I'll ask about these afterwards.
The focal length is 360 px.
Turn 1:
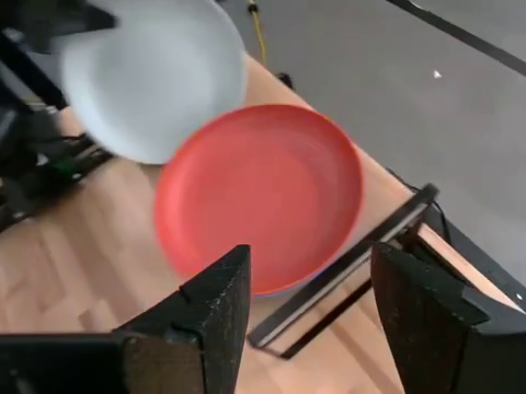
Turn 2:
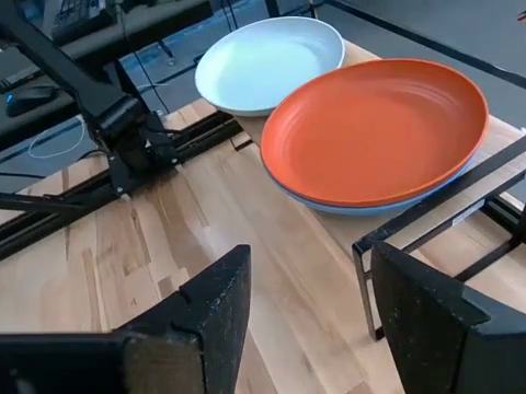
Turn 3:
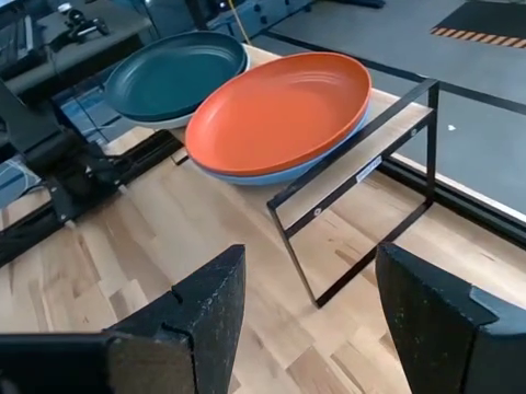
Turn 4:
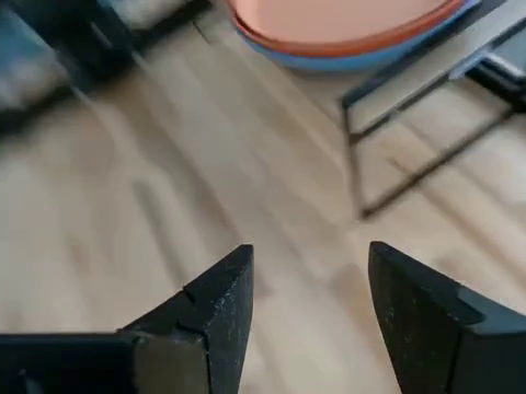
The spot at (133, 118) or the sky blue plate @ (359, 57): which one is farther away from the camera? the spot at (133, 118)
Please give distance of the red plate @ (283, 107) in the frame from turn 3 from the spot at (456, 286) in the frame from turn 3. ~34.2 cm
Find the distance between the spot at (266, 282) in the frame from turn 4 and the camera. ~36.1 cm
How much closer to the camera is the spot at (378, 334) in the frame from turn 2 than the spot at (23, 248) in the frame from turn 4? 9.4 cm
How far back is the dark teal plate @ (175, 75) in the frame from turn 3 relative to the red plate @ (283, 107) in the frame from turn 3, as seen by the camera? ~12.6 cm
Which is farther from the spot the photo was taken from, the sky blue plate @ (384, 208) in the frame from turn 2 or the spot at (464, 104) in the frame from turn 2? the spot at (464, 104) in the frame from turn 2
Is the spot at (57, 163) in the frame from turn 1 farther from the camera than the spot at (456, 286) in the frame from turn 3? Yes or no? yes
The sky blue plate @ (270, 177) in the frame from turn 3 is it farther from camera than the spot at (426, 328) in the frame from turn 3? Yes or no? yes
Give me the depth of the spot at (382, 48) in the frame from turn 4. ~21.4 cm
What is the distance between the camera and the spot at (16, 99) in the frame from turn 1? ~81.7 cm
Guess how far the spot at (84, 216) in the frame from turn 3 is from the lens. ~66.4 cm
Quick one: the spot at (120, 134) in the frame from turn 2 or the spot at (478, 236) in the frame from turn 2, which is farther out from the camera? the spot at (120, 134) in the frame from turn 2
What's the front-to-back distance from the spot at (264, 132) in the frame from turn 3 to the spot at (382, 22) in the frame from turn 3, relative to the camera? ~230.1 cm
